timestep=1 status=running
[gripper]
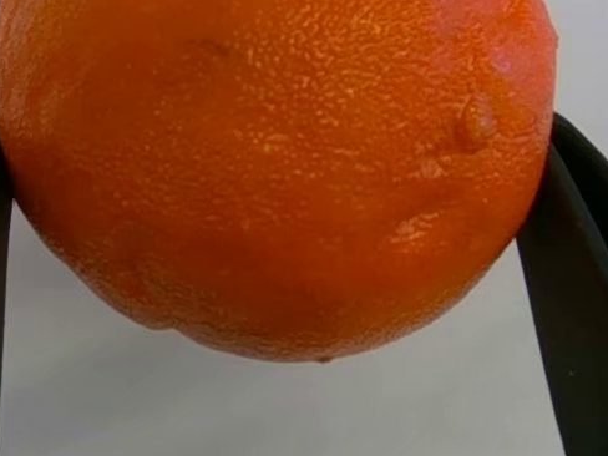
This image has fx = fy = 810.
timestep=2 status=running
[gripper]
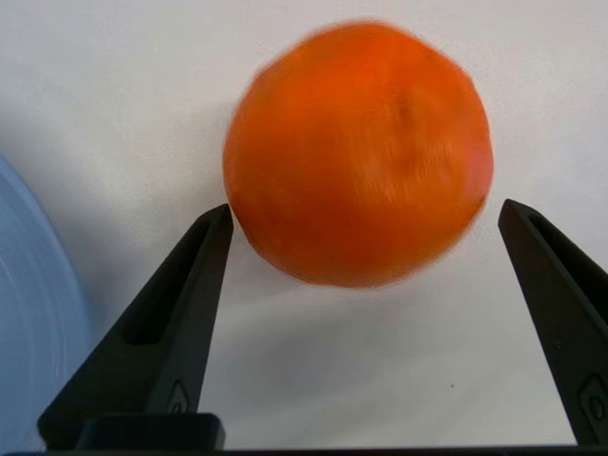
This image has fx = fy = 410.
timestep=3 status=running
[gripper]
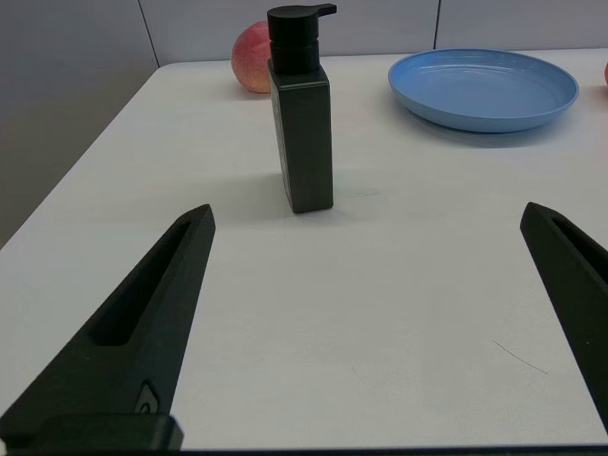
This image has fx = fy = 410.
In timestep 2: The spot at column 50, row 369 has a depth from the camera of 0.14 m.
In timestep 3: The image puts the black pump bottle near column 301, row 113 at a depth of 0.27 m.
